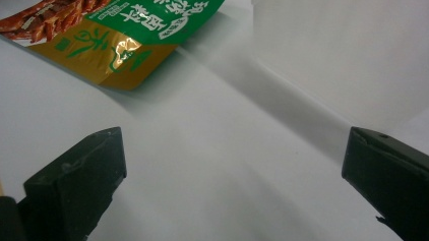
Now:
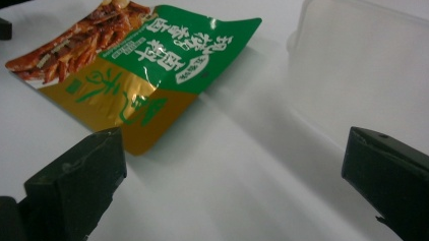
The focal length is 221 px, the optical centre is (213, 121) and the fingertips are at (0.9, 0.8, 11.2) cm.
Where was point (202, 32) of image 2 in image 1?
out of view
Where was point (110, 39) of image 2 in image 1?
[94, 3]
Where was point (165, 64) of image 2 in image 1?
[148, 25]
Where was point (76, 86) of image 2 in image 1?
[65, 44]
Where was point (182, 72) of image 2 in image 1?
[164, 31]
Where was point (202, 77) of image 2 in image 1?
[182, 33]
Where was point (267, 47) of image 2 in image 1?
[239, 13]
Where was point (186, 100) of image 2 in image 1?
[168, 50]
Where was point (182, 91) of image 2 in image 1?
[165, 44]
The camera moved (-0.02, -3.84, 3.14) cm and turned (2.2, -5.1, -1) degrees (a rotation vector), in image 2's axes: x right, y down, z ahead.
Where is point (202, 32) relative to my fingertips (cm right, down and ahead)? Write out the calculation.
Match in image 1: out of view, so can't triangulate
Depth by eye ≈ 22.0 cm
Right of the camera = (x − centre x) × depth / focal length = (202 − 213) × 22.0 / 221 = -1.1 cm
Down from the camera = (y − centre y) × depth / focal length = (32 − 121) × 22.0 / 221 = -8.9 cm
From the fingertips = (right, down, depth) − fingertips = (-1.1, -8.9, 22.0) − (0.9, 0.8, 11.2) = (-2.0, -9.7, 10.8) cm
Between the fingers? no
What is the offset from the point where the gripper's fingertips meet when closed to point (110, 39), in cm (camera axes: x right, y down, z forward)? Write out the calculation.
Match in image 1: (94, 3)
Lens distortion: small
Corrected for the turn = (94, 3) rotated by (-2.2, 5.1, 1) degrees = (122, 17)
Disparity in y = 17 − 39 = -22 px
Pixels from centre = 17 − 121 = -104 px
Depth = (focal length × move down − pixels from centre × move ahead) / disparity = (221 × (-3.84) − (-104) × 3.14) / (-22) = (-848.64 − (-326.56)) / (-22) = -522.08 / (-22) = 23.7 cm
Right of the camera ≈ -11.2 cm
Down from the camera ≈ -8.9 cm
From the fingertips = (right, down, depth) − fingertips = (-11.2, -8.9, 23.7) − (0.9, 0.8, 11.2) = (-12.1, -9.7, 12.5) cm
Between the fingers? no
